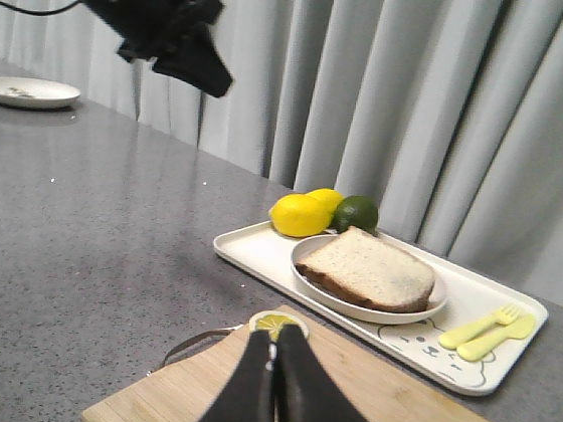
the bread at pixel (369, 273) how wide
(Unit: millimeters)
138 millimeters

